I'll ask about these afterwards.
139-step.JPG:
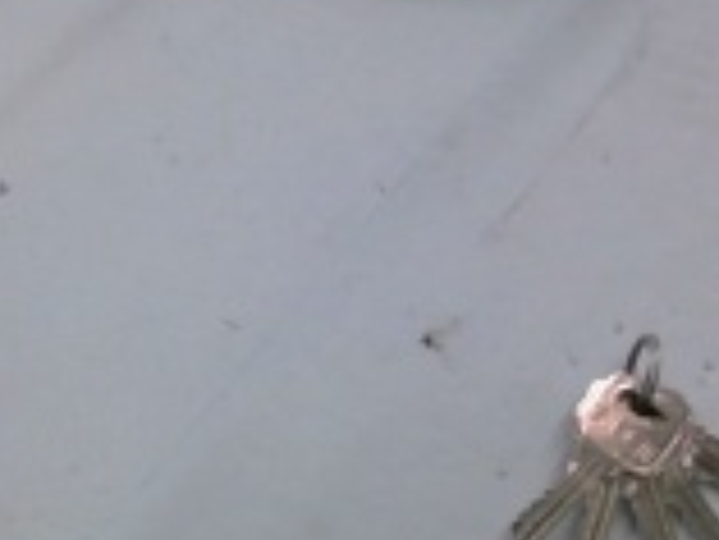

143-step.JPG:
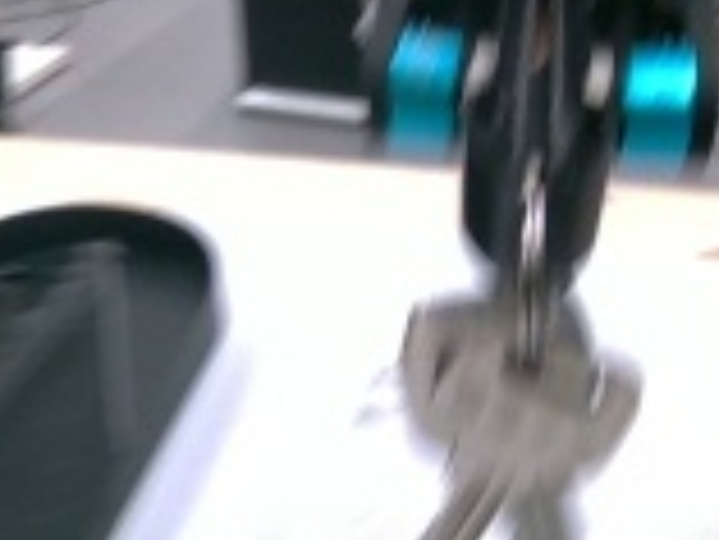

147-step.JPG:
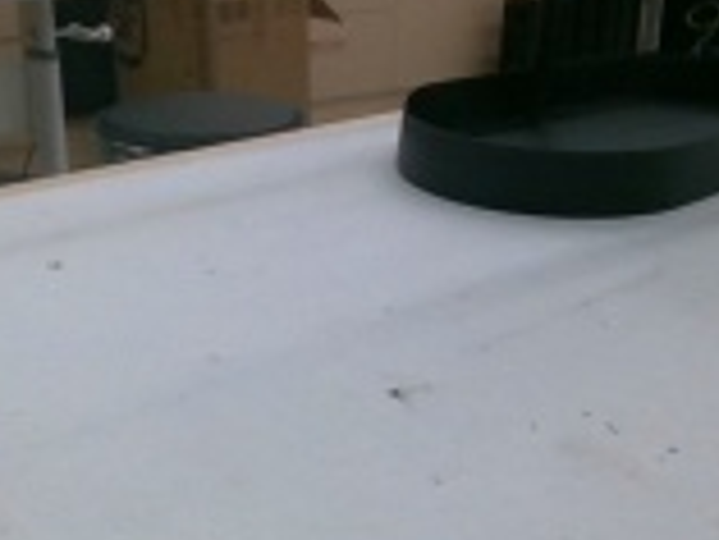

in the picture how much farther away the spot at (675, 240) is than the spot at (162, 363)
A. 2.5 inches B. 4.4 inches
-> B. 4.4 inches
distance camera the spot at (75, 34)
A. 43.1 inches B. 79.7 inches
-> B. 79.7 inches
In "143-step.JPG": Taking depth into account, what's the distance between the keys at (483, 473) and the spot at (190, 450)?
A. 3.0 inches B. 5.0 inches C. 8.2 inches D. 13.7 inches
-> D. 13.7 inches
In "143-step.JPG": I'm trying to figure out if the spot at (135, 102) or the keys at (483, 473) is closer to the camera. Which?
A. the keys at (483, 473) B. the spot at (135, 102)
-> A. the keys at (483, 473)
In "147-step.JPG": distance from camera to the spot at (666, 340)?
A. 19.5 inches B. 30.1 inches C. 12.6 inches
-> C. 12.6 inches
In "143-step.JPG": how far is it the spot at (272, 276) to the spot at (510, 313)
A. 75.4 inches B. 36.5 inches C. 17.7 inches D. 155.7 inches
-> C. 17.7 inches
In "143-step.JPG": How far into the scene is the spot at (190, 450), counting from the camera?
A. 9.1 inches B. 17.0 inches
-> B. 17.0 inches
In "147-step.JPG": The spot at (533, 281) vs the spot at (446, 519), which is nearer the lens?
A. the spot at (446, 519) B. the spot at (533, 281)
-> A. the spot at (446, 519)
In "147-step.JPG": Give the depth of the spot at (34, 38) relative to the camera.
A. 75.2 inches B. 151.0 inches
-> A. 75.2 inches
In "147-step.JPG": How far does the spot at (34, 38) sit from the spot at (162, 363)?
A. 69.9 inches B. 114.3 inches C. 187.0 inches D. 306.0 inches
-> A. 69.9 inches
